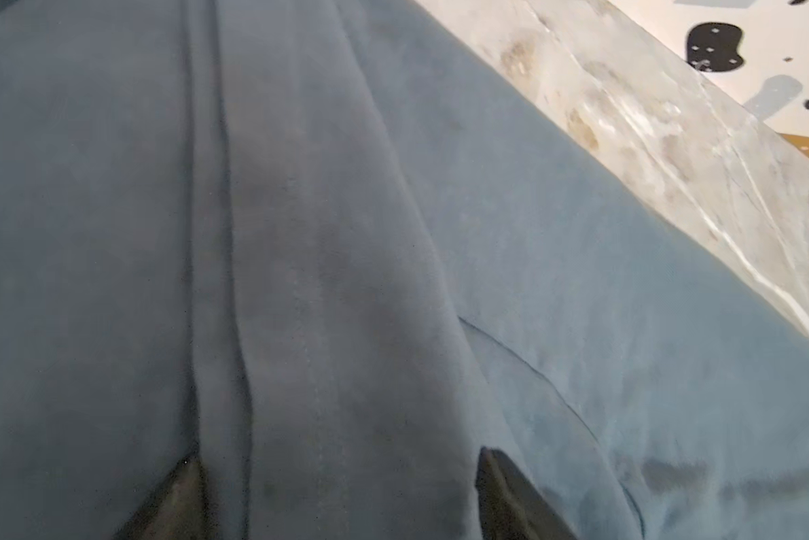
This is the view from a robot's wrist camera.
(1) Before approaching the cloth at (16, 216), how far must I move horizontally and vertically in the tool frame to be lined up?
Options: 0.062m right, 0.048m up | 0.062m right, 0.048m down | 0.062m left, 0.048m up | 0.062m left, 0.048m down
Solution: 0.062m left, 0.048m up
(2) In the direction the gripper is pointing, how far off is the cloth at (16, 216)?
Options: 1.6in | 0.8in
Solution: 0.8in
